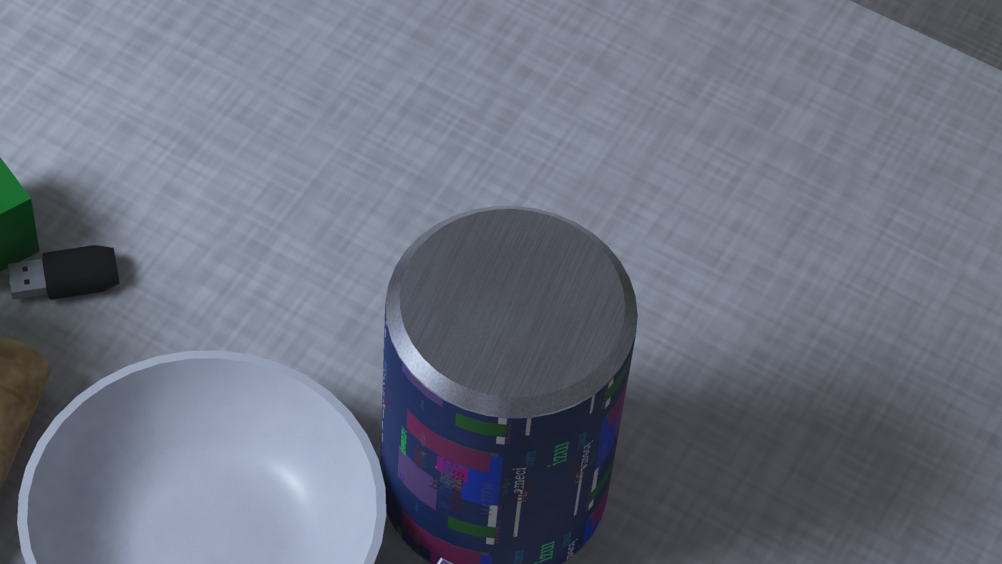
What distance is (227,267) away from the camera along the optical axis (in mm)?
914

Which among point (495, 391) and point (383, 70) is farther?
point (383, 70)

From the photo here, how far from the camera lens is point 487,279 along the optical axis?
0.78 m

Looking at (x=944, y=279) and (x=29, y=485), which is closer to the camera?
(x=29, y=485)

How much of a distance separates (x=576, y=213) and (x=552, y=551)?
14.5cm

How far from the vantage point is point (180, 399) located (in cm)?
86.4

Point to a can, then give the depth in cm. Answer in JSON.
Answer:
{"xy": [503, 386], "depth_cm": 76.4}

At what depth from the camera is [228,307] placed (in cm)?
90.5

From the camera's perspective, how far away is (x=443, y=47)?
3.192ft

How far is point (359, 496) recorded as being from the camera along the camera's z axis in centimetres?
84.3

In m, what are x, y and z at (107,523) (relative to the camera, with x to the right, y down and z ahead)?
(-0.125, 0.077, 0.851)

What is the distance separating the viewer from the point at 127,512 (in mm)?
855

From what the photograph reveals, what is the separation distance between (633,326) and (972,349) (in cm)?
17.8

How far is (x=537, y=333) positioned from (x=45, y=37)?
10.98 inches

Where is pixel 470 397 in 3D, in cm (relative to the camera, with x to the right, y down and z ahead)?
(-0.9, 3.3, 76.3)

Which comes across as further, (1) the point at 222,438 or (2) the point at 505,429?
(1) the point at 222,438

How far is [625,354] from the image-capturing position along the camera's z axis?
777 mm

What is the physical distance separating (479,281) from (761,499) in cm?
14.7
